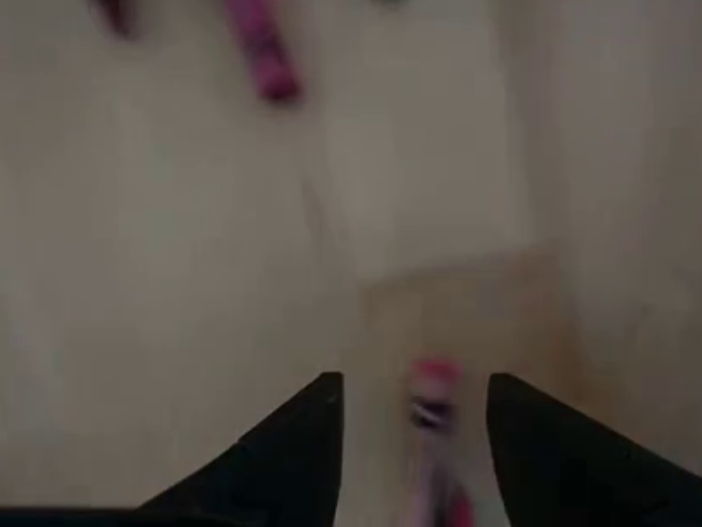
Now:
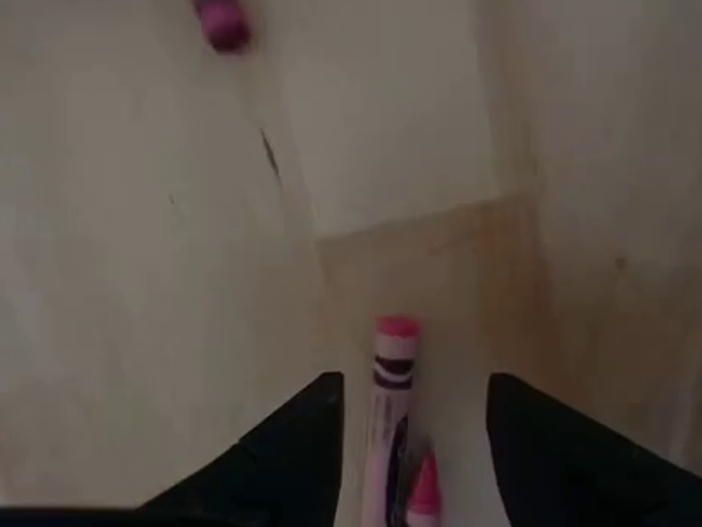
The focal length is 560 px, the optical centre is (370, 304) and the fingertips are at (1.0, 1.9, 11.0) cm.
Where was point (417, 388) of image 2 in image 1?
[455, 432]
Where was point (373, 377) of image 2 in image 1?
[410, 416]
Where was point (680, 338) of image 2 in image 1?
[696, 378]
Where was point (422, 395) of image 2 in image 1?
[458, 438]
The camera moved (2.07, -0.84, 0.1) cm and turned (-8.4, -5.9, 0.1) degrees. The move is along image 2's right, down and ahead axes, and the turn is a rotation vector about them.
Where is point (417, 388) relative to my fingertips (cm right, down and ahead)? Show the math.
Same point in image 1: (455, 432)
Lens distortion: small
With the camera's turn undone = (455, 432) rotated by (8.4, 5.9, -0.1) degrees = (513, 349)
Parallax in x = 513 − 417 = 96 px
Pixels from centre = 513 − 370 = 143 px
Depth = (focal length × move right − pixels from centre × move ahead) / parallax = (560 × 2.07 − 143 × 0.1) / 96 = (1159.2 − 14.3) / 96 = 1144.9 / 96 = 11.9 cm
Right of the camera = (x − centre x) × depth / focal length = (417 − 370) × 11.9 / 560 = 1.0 cm
Down from the camera = (y − centre y) × depth / focal length = (388 − 304) × 11.9 / 560 = 1.8 cm
From the fingertips = (right, down, depth) − fingertips = (1.0, 1.8, 11.9) − (1.0, 1.9, 11.0) = (0.0, -0.1, 0.9) cm
If I closed now, would that point be between the fingertips? maybe
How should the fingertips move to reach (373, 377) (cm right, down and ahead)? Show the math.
Same point in image 1: (410, 416)
Lens distortion: small
With the camera's turn undone = (410, 416) rotated by (8.4, 5.9, -0.1) degrees = (468, 333)
Parallax in x = 468 − 373 = 95 px
Pixels from centre = 468 − 370 = 98 px
Depth = (focal length × move right − pixels from centre × move ahead) / parallax = (560 × 2.07 − 98 × 0.1) / 95 = (1159.2 − 9.8) / 95 = 1149.4 / 95 = 12.1 cm
Right of the camera = (x − centre x) × depth / focal length = (373 − 370) × 12.1 / 560 = 0.1 cm
Down from the camera = (y − centre y) × depth / focal length = (377 − 304) × 12.1 / 560 = 1.6 cm
From the fingertips = (right, down, depth) − fingertips = (0.1, 1.6, 12.1) − (1.0, 1.9, 11.0) = (-0.9, -0.3, 1.1) cm
If I closed now, would that point be between the fingertips? maybe
